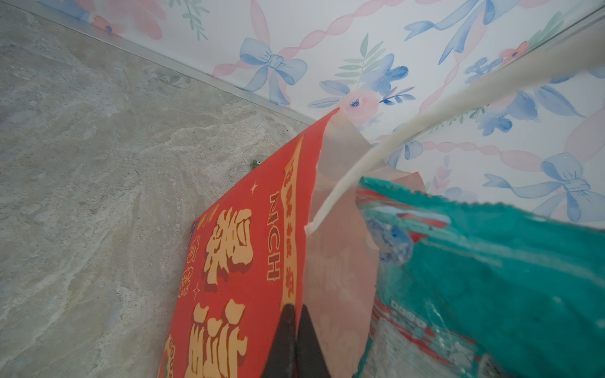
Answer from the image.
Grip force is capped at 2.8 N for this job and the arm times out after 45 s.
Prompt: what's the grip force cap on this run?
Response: The grip force is capped at 2.8 N.

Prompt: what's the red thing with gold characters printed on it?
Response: It looks like a paper gift bag.

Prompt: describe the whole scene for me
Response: A red bag with gold lettering lies on a grey marbled surface, with its white handle arcing toward the right. A shiny teal item, blurry and close to the camera, fills the right side. Behind them is a pale backdrop patterned with flowers and blue bows, and dark gripper tips show at the bottom edge.

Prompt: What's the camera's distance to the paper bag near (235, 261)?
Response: around 14.3 cm

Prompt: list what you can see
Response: red bag with white handle, teal crinkly item, grey marbled surface, floral backdrop, dark gripper tips

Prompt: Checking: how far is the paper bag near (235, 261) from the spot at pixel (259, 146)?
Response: around 32.4 cm

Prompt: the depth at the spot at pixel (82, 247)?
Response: around 23.6 cm

